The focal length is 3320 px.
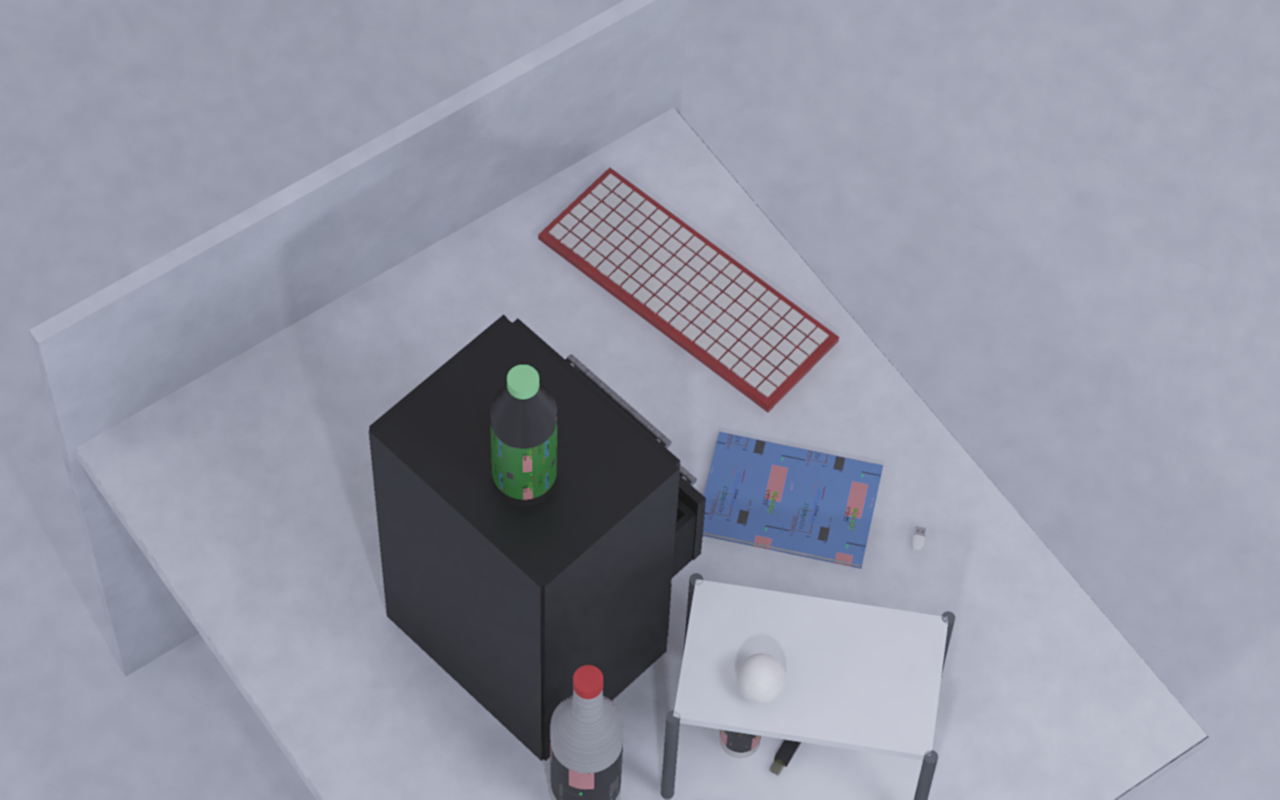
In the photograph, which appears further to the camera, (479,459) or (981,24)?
(981,24)

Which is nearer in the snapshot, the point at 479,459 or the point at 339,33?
the point at 479,459

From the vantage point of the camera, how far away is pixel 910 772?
362.1cm

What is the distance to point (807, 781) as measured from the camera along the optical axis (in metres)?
3.613

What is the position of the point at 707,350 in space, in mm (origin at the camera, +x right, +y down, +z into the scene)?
(79, -58, 3879)

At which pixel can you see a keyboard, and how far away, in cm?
(689, 289), 391.6 cm

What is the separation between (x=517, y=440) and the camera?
10.465 ft

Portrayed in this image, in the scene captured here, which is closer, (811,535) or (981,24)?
(811,535)

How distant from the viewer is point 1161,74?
15.910ft

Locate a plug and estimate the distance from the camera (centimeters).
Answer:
(918, 539), 376.7 centimeters

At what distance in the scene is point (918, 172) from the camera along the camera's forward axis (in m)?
4.754

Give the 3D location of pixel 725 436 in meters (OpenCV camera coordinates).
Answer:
(0.098, 0.042, 3.826)

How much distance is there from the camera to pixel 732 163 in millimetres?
4754

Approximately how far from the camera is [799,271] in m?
3.952

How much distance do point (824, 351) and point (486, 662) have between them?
0.608 meters

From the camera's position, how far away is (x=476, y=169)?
388.7 cm

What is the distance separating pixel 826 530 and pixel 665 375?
276mm

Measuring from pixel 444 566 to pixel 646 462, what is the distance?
0.261m

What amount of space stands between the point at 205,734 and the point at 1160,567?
4.214ft
